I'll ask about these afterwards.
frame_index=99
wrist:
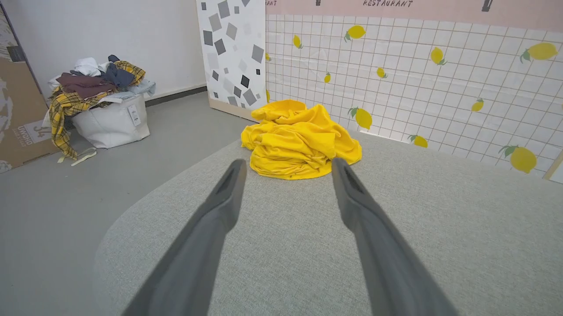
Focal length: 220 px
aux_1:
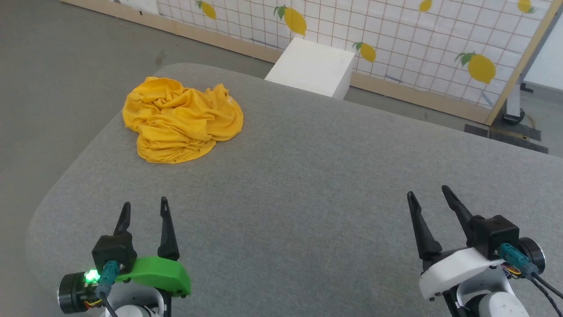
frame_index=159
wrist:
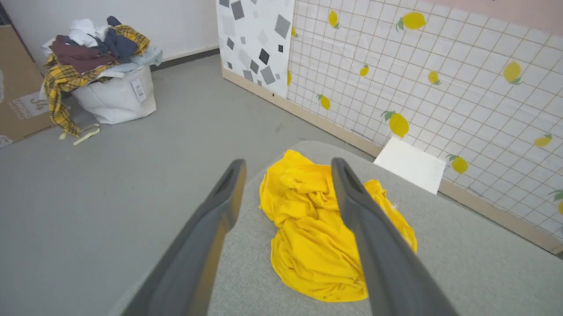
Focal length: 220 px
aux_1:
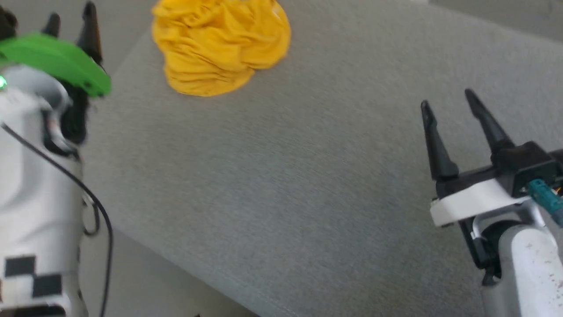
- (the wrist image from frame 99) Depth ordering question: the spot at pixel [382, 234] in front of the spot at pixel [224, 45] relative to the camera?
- yes
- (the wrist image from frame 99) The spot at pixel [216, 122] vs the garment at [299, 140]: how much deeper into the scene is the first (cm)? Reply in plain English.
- The depth of the spot at pixel [216, 122] minus the depth of the garment at [299, 140] comes out to 107.7 cm.
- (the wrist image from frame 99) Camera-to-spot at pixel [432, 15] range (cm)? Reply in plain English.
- The distance between the camera and the spot at pixel [432, 15] comes out to 71.4 cm.
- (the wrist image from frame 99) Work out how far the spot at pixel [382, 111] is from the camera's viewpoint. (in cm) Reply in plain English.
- The estimated depth of the spot at pixel [382, 111] from the camera is 93.9 cm.
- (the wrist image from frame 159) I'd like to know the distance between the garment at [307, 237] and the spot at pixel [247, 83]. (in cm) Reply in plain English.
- The actual distance between the garment at [307, 237] and the spot at pixel [247, 83] is close to 118.8 cm.
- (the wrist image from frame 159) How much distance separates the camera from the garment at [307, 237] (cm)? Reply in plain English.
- The camera is separated from the garment at [307, 237] by 25.3 cm.
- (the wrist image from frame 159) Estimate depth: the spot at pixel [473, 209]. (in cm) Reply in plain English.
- The camera is separated from the spot at pixel [473, 209] by 81.5 cm.
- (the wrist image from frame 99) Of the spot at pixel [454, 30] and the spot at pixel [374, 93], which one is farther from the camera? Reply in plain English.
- When the spot at pixel [374, 93] and the spot at pixel [454, 30] are compared by camera distance, the farther is the spot at pixel [374, 93].
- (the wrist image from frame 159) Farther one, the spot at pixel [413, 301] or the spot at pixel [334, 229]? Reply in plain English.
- Of the spot at pixel [413, 301] and the spot at pixel [334, 229], the one farther from the camera is the spot at pixel [334, 229].
